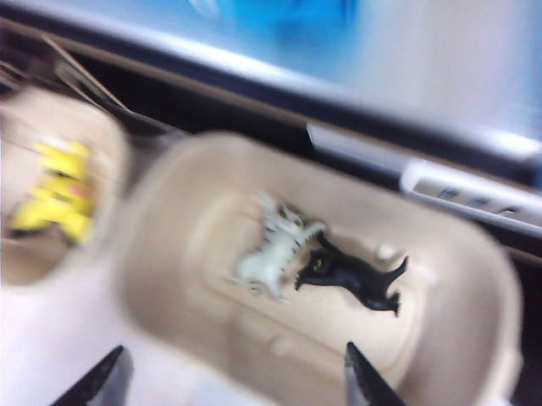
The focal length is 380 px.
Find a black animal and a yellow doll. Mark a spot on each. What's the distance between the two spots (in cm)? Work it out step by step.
Black animal: at (351, 271), depth ≈ 21.1 cm
Yellow doll: at (55, 196), depth ≈ 24.4 cm
Gap across the image ≈ 18.5 cm
Depth gap = 24.4 − 21.1 = 3.3 cm
Total distance = √(gap across the image² + depth gap²) = √(18.5² + 3.3²) = 18.8 cm
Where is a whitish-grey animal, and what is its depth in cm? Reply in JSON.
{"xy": [273, 249], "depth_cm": 23.3}
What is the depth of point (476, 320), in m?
0.181
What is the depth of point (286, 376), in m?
0.219
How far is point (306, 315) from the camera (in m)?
0.226
